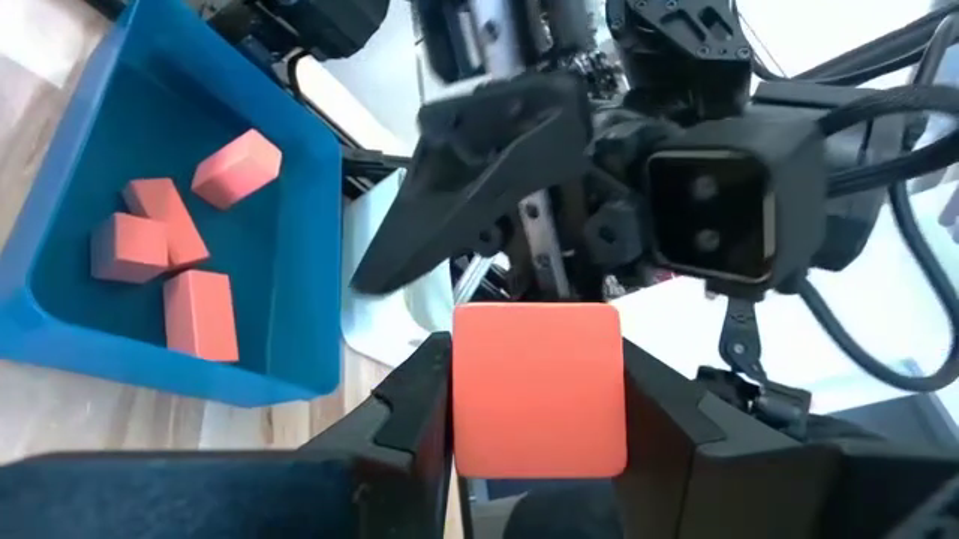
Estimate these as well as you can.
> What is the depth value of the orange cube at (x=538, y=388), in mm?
That's 86 mm.
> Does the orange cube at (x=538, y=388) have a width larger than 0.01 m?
Yes.
